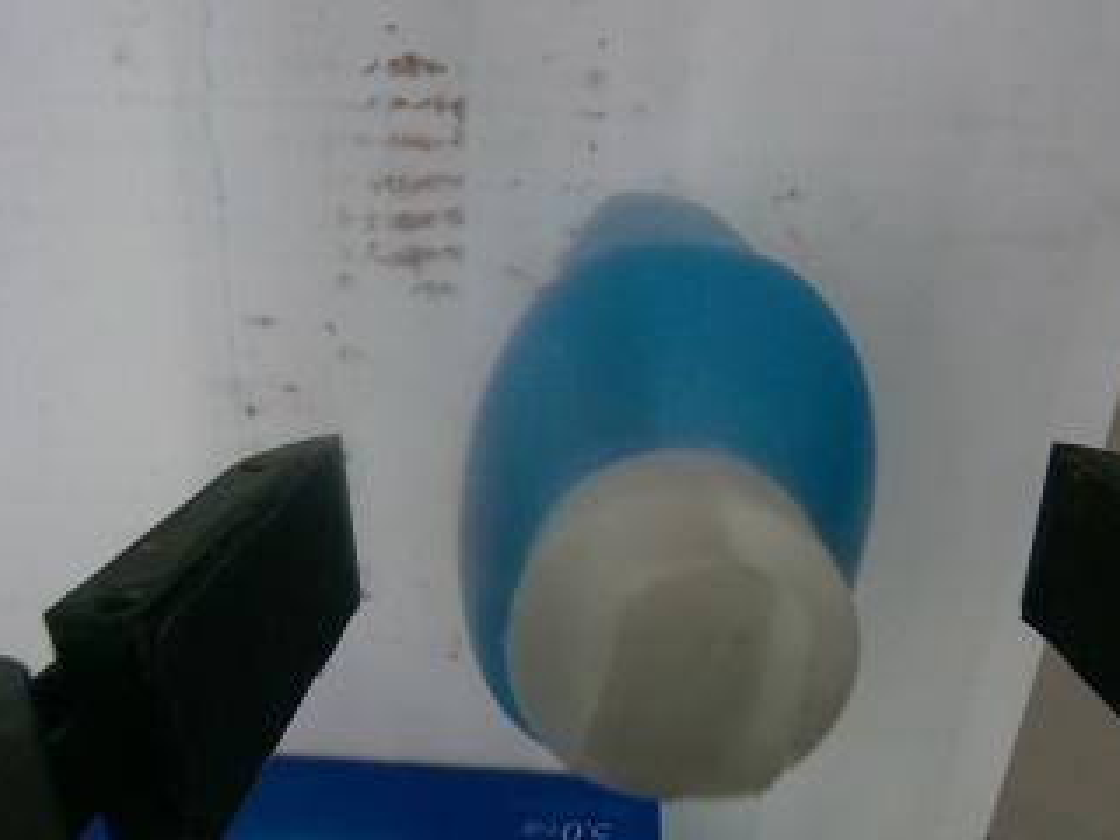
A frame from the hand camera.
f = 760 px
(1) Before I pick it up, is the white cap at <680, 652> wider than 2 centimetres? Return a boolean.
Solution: true
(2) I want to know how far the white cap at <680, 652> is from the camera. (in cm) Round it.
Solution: ~6 centimetres
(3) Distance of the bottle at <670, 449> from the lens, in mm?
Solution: ~77 millimetres
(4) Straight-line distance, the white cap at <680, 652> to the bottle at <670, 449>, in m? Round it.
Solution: ~0.02 metres
